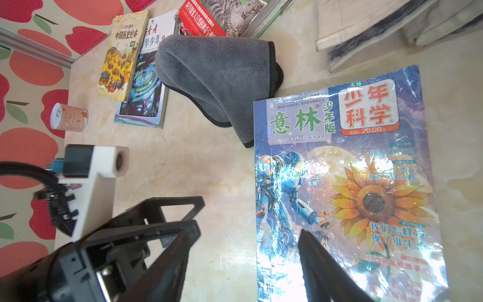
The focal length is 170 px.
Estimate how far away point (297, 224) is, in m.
0.21
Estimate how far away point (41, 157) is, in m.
0.58
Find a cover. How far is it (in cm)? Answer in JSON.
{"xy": [344, 179], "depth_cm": 19.5}
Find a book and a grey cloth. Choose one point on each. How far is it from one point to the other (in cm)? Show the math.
Book: pixel (129, 23), depth ≈ 47.7 cm
Grey cloth: pixel (225, 71), depth ≈ 24.5 cm
Difference in the image plane ≈ 36.9 cm
Depth difference = 47.7 − 24.5 = 23.2 cm
Distance = √(difference in the image plane² + depth difference²) = √(36.9² + 23.2²) = 43.6 cm
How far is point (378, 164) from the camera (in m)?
0.18
